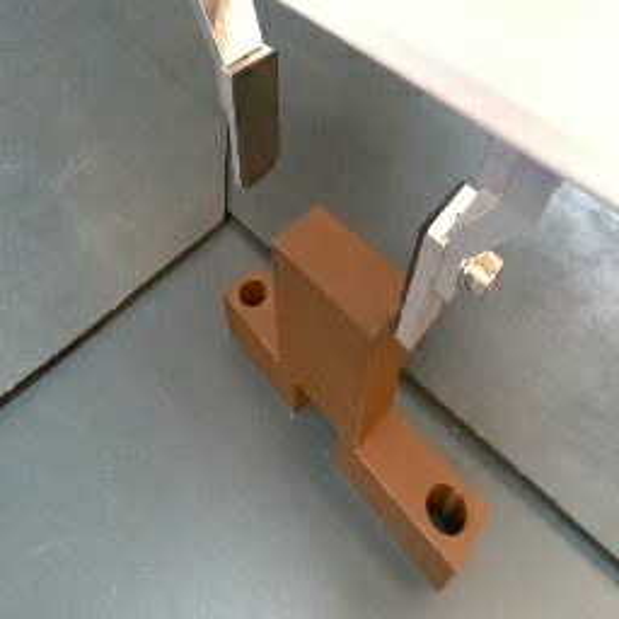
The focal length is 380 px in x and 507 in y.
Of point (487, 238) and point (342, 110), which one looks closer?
point (487, 238)

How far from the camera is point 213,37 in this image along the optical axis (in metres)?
0.140

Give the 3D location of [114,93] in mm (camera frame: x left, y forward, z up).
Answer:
(141, 283, 124)

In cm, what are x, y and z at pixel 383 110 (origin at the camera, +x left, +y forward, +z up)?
(-5.6, 26.3, 10.6)

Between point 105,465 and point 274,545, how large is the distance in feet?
0.360

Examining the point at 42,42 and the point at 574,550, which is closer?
the point at 574,550

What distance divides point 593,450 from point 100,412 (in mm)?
287

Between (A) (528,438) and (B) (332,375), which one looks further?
(A) (528,438)

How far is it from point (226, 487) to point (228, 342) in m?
0.081

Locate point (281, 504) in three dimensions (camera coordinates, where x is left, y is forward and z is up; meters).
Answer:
(0.012, 0.214, -0.082)

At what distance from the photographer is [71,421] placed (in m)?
0.242

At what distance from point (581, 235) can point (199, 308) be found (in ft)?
0.808

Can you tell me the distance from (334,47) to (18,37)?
0.218 meters

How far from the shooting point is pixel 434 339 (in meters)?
0.236

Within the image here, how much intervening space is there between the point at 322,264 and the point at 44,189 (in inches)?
8.43

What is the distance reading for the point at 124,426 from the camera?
24.0 centimetres

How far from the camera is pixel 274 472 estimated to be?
223 millimetres

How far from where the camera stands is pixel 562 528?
204 millimetres

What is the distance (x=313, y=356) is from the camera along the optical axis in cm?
18.9

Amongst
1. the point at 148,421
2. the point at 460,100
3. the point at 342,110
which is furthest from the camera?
the point at 342,110

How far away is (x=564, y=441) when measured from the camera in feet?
0.656

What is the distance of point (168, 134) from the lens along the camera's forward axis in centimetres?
30.4

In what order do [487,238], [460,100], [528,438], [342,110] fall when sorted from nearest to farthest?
1. [460,100]
2. [487,238]
3. [528,438]
4. [342,110]
